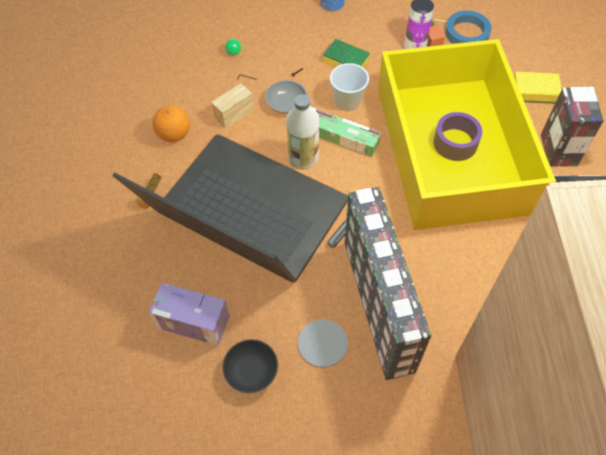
> Check which of point (274,234) and the ball at pixel (233,47) is farther from the camera.
the ball at pixel (233,47)
> what depth is the cup at pixel (349,82) at
Report lengths in m.
1.51 metres
> What's the camera depth reading for point (269,27) (m)?
1.65 metres
> Range to point (472,52) (m)?
1.46 metres
> Estimate depth: the bowl at pixel (284,95). Report lengths in m.
1.53 metres
> Can you tell how much farther the camera is from point (327,237) than from point (532,255) (m)?
0.55 metres
